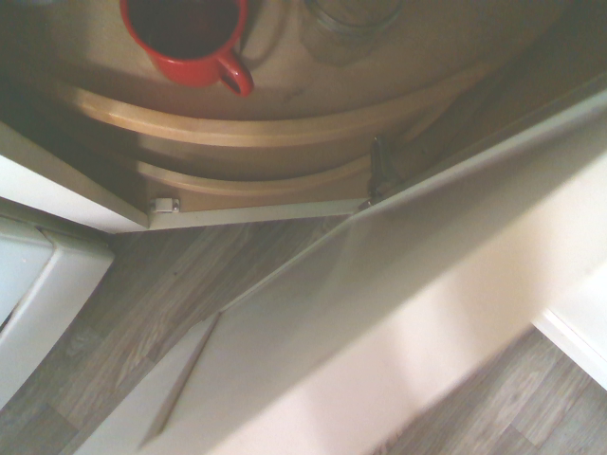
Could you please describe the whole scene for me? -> The view looks down into an open cabinet with curved wooden shelves, where a red mug sits near a clear glass item. A pale cabinet door stands open across the picture. Below it is a floor with a greyish-brown wood-grain look.
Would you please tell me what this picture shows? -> It shows an open cabinet with curved shelves holding a red mug and a clear glass item, seen from above.
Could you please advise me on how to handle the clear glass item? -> Please grip it gently and avoid knocking it against anything, as glass can break.
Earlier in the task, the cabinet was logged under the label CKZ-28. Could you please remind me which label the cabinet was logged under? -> The cabinet was logged under the label CKZ-28.
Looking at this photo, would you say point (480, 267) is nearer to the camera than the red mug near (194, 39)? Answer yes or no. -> Yes
